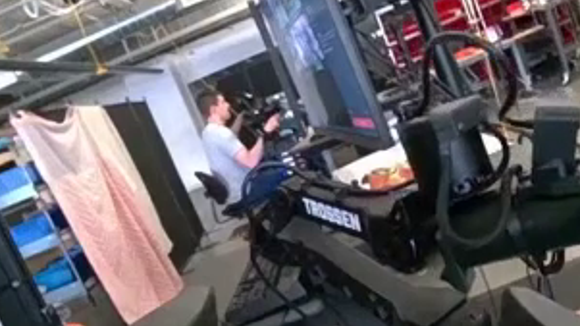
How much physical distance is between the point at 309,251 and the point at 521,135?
31.1 cm

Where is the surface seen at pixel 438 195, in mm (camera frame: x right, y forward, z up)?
(117, 488, -26)

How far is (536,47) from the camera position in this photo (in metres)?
5.40

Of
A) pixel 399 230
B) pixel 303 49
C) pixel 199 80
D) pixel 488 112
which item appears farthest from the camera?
pixel 199 80

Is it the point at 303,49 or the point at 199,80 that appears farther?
the point at 199,80

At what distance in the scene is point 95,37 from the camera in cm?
499.7

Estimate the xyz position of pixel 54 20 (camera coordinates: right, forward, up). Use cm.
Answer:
(-183.8, 499.1, 110.8)

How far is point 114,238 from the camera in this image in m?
3.65

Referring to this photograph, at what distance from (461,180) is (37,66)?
4963 millimetres

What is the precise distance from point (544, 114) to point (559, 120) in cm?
1.2

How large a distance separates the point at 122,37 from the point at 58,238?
1672mm

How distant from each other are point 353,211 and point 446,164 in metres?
0.14

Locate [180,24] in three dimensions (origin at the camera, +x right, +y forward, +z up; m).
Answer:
(-0.881, 5.128, 1.109)

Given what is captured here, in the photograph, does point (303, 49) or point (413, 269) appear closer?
point (413, 269)

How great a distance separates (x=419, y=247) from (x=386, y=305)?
0.407ft

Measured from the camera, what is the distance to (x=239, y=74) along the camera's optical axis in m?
5.14

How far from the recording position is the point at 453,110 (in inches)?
18.31

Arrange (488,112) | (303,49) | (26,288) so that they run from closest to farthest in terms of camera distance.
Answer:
1. (488,112)
2. (26,288)
3. (303,49)

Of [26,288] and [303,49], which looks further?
[303,49]

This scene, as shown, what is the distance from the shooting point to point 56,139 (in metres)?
3.64

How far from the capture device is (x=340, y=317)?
0.99m

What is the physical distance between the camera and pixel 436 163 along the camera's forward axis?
478mm

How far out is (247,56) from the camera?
5.13m
